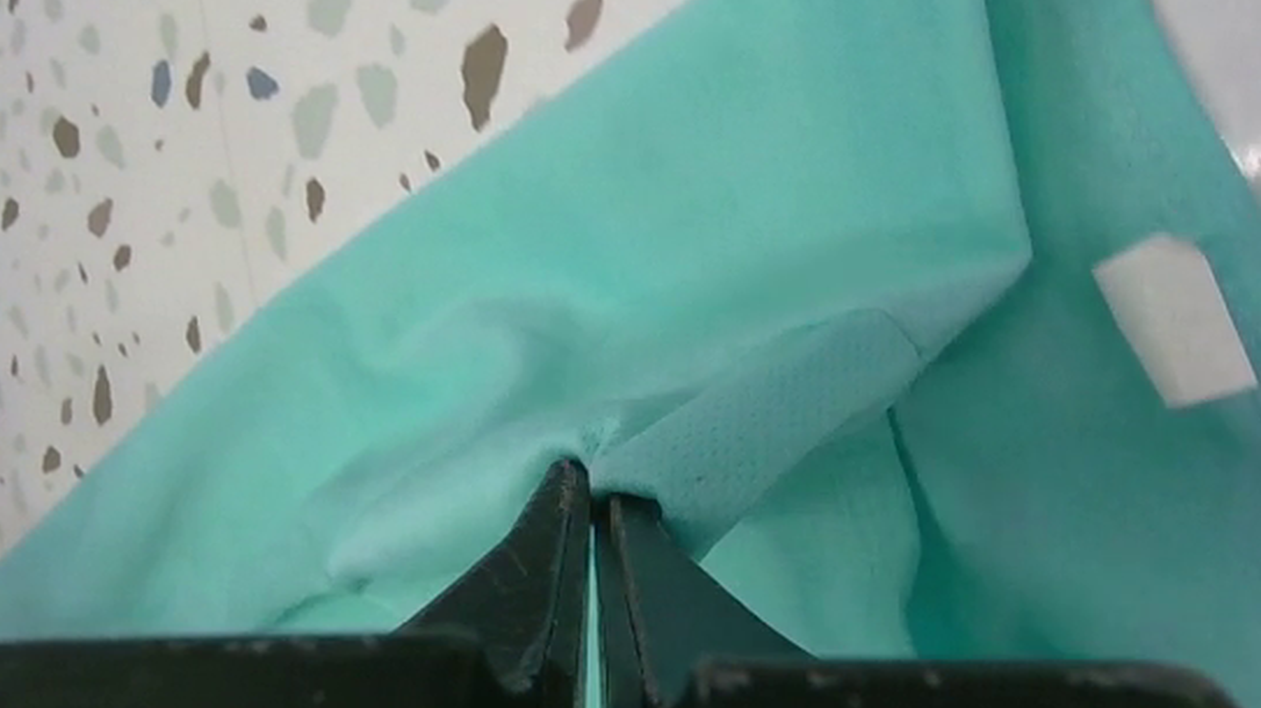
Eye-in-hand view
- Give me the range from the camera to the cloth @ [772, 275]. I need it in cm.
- About 18.7 cm from the camera.
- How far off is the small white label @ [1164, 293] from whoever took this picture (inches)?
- Looks like 5.8 in.
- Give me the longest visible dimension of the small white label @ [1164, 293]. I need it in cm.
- It's about 2.8 cm long.
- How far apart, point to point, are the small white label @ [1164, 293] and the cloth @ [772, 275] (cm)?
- Roughly 7.0 cm.
